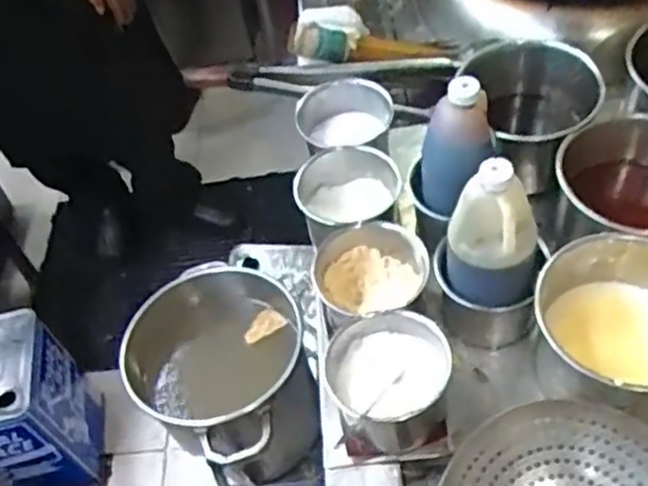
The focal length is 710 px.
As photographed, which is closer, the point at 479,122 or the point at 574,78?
the point at 479,122

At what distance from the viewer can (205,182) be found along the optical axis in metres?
2.165

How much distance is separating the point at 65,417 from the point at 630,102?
126.4 centimetres

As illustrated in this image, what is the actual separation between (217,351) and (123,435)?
67.3 cm

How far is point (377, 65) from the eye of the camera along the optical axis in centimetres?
108.6

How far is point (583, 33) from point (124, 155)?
57.50 inches

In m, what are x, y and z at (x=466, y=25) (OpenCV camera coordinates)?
(0.236, -0.359, 1.171)

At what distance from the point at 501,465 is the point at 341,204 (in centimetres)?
39.6

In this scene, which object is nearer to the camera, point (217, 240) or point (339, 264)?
point (339, 264)

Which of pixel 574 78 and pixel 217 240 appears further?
pixel 217 240

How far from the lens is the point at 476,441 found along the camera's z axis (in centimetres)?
70.0

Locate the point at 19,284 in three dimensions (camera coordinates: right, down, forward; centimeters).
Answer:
(-87.9, 12.1, 208.6)

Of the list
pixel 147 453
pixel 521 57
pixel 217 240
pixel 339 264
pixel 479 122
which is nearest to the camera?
pixel 479 122

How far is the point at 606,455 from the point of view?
0.684 meters

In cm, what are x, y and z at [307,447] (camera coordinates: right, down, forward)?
(-2.6, 33.4, 113.9)

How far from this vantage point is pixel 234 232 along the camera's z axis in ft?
6.902

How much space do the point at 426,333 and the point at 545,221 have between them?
0.289 metres

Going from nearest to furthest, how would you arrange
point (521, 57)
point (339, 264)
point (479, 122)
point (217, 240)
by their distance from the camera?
point (479, 122) < point (339, 264) < point (521, 57) < point (217, 240)

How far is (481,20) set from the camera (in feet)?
3.736

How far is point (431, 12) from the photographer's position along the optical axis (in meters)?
1.255

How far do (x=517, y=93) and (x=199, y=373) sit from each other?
0.674 m

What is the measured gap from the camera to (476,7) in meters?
1.154

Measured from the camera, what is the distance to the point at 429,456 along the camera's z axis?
2.373 ft
